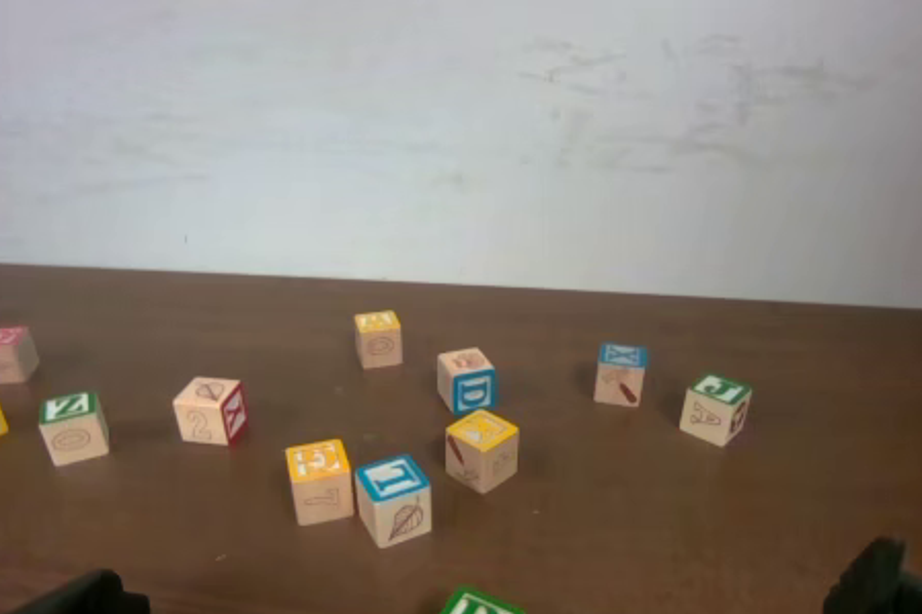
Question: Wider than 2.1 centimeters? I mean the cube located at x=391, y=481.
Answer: yes

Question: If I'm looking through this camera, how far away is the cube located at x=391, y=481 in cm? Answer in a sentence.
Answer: The distance from the camera to the cube located at x=391, y=481 is 33.5 centimeters.

